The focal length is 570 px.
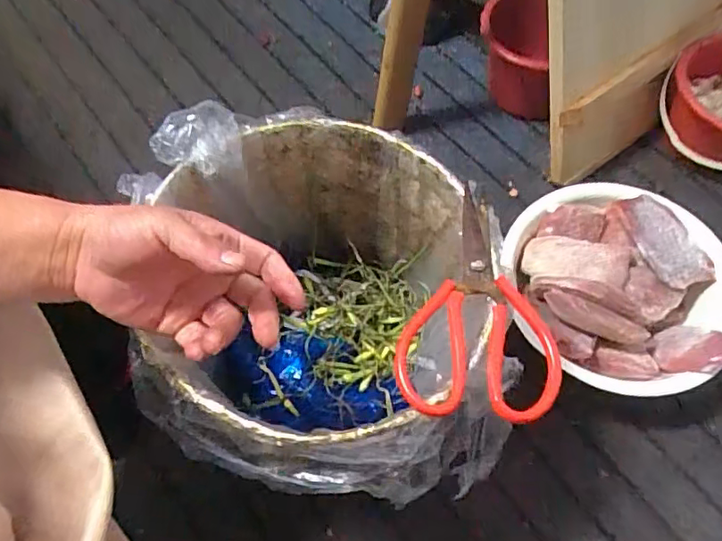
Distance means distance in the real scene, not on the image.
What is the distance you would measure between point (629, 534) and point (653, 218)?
40.8 cm

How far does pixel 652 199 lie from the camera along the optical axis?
78.0 cm

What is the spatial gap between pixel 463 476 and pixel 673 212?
0.485 m

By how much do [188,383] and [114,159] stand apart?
699mm

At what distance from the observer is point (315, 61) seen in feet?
3.203

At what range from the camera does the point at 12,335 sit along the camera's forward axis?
392 millimetres

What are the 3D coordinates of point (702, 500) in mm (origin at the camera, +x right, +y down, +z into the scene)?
(417, 281, 687)

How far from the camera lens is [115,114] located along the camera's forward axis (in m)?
0.969

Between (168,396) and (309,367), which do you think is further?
(309,367)

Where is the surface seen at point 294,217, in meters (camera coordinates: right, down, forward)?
(-0.077, -0.062, 0.661)

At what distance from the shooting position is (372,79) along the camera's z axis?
0.974 meters

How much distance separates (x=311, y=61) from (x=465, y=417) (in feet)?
2.376

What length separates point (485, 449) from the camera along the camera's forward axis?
0.544m

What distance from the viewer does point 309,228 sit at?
2.217ft

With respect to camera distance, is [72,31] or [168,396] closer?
[168,396]

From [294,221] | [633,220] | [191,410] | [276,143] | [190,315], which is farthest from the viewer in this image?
[633,220]

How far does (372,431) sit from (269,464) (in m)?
0.090

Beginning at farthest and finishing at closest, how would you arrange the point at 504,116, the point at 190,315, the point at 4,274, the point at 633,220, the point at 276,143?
the point at 504,116, the point at 633,220, the point at 276,143, the point at 190,315, the point at 4,274

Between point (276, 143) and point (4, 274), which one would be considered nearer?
point (4, 274)

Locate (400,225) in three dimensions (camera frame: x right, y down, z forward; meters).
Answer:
(0.045, -0.051, 0.650)

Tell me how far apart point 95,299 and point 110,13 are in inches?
32.54

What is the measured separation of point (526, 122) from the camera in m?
0.961

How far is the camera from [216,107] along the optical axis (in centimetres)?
50.9
